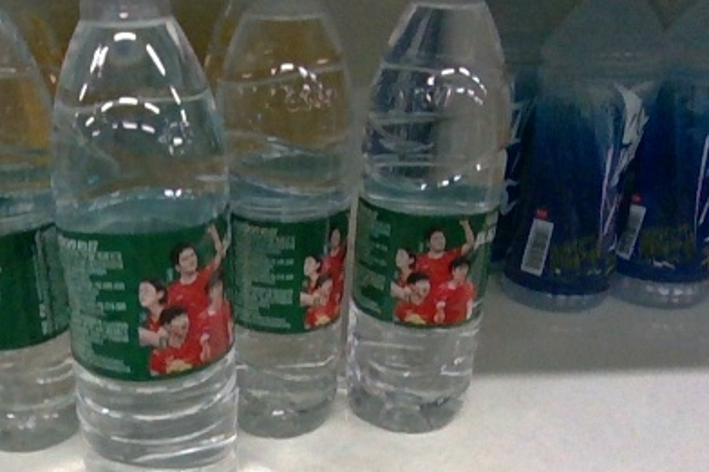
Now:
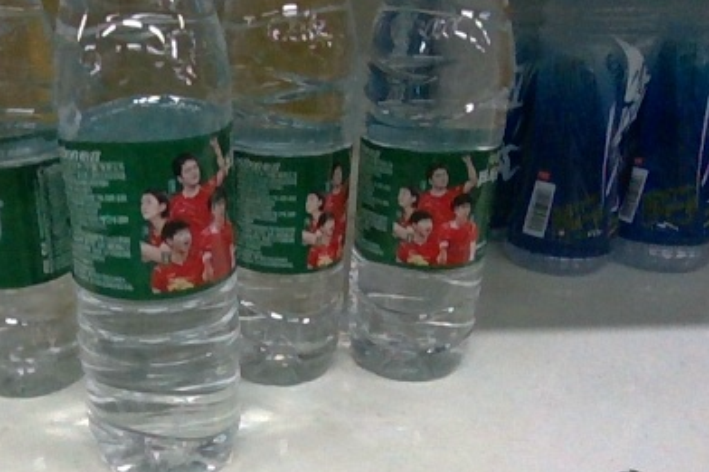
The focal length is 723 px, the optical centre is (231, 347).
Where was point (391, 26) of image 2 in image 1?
[389, 87]
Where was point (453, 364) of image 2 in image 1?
[450, 414]
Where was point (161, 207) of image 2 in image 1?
[159, 294]
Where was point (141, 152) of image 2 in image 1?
[139, 243]
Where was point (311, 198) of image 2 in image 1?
[309, 261]
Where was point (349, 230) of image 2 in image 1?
[347, 286]
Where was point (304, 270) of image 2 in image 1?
[302, 330]
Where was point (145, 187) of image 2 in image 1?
[143, 275]
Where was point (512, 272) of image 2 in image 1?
[510, 308]
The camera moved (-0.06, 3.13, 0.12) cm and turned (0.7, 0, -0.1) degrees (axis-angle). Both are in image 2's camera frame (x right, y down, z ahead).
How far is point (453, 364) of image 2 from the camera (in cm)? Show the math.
Match in image 1: (450, 414)
Lens distortion: small
Corrected for the turn = (450, 414) rotated by (-0.7, 0, 0.1) degrees = (450, 423)
Shift in y = 423 - 364 = 59 px
Pixels from centre = 423 - 347 = 76 px
Depth = (focal length * move down - pixels from centre * move ahead) / shift = (723 * 3.13 - 76 * 0.12) / 59 = (2262.99 - 9.12) / 59 = 2253.87 / 59 = 38.2 cm
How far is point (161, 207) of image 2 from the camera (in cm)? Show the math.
Match in image 1: (159, 294)
Lens distortion: small
Corrected for the turn = (159, 294) rotated by (-0.7, 0, 0.1) degrees = (159, 303)
Shift in y = 303 - 207 = 96 px
Pixels from centre = 303 - 347 = -44 px
Depth = (focal length * move down - pixels from centre * move ahead) / shift = (723 * 3.13 - (-44) * 0.12) / 96 = (2262.99 - (-5.28)) / 96 = 2268.27 / 96 = 23.6 cm
